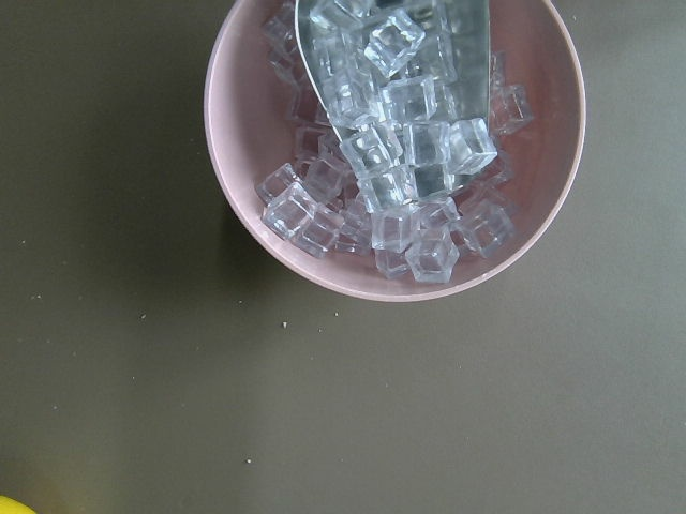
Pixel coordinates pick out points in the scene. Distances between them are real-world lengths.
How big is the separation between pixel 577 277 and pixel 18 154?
41.1 centimetres

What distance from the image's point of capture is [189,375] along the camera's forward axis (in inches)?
13.92

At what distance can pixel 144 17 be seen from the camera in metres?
0.352

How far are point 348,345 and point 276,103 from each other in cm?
17.5

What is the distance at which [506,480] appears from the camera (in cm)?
36.3

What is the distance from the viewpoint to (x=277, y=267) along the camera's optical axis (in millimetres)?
356

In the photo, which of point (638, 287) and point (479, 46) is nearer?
point (479, 46)

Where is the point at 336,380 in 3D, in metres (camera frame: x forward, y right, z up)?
(0.358, -0.006, -0.091)

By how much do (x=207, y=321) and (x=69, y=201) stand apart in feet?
0.423

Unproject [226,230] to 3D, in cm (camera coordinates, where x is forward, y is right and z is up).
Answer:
(35.5, -8.4, 1.8)

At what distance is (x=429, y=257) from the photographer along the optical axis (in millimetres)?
270

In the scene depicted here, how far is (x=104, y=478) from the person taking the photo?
1.151 feet

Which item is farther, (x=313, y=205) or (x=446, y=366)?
(x=446, y=366)

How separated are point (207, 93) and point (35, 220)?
18.4 centimetres

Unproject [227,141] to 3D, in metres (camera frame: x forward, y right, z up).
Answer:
(0.274, -0.064, 0.063)

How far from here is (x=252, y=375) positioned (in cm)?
35.6

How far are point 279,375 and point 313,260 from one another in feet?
0.363

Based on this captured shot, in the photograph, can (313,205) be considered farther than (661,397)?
No

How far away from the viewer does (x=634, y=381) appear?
1.202 feet

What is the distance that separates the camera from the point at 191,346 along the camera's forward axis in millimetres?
354

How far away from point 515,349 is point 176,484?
263mm
